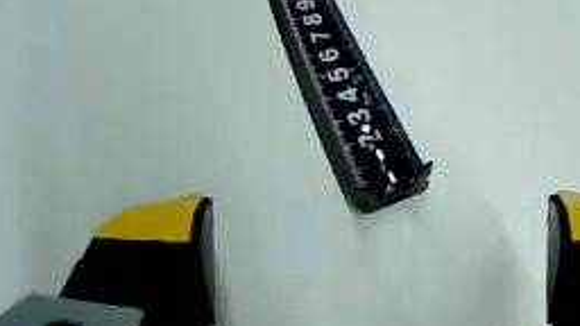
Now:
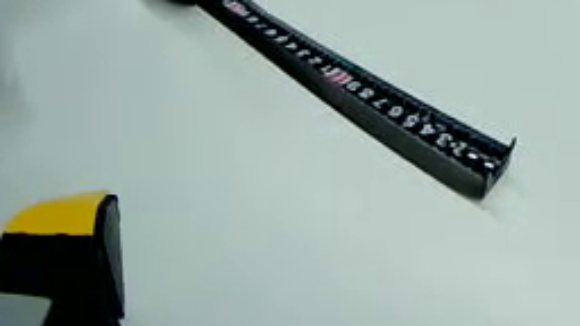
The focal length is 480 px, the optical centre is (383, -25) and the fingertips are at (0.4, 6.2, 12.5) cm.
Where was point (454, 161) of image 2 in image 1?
[349, 155]
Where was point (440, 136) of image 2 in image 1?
[358, 111]
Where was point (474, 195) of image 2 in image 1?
[358, 207]
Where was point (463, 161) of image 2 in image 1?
[360, 160]
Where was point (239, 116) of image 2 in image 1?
out of view
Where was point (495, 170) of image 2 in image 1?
[391, 190]
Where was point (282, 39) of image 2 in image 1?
out of view
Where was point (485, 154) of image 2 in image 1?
[393, 161]
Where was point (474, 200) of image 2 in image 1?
[358, 211]
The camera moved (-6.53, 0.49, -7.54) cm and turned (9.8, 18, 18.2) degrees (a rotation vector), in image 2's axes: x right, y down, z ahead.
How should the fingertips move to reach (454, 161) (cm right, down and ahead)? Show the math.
In image 1: (349, 155)
Lens distortion: large, but it mostly cancels out here
Corrected for the turn = (349, 155) rotated by (-9.8, -18, -18.2) degrees = (264, 297)
Disparity in x = 264 - 454 = -190 px
Pixels from centre = 264 - 383 = -119 px
Depth = (focal length · move right - pixels from centre · move ahead) / disparity = (480 · (-6.53) - (-119) · (-7.54)) / (-190) = (-3134.4 - 897.26) / (-190) = -4031.66 / (-190) = 21.2 cm
Right of the camera ≈ 3.3 cm
Down from the camera ≈ 8.8 cm
From the fingertips = (right, down, depth) - fingertips = (3.3, 8.8, 21.2) - (0.4, 6.2, 12.5) = (2.9, 2.6, 8.7) cm
Between the fingers? no
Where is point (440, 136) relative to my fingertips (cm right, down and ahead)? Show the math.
In image 1: (358, 111)
Lens distortion: small
Corrected for the turn = (358, 111) rotated by (-9.8, -18, -18.2) degrees = (259, 242)
Disparity in x = 259 - 440 = -181 px
Pixels from centre = 259 - 383 = -124 px
Depth = (focal length · move right - pixels from centre · move ahead) / disparity = (480 · (-6.53) - (-124) · (-7.54)) / (-181) = (-3134.4 - 934.96) / (-181) = -4069.36 / (-181) = 22.5 cm
Right of the camera ≈ 2.8 cm
Down from the camera ≈ 7.9 cm
From the fingertips = (right, down, depth) - fingertips = (2.8, 7.9, 22.5) - (0.4, 6.2, 12.5) = (2.4, 1.7, 10.0) cm
Between the fingers? no
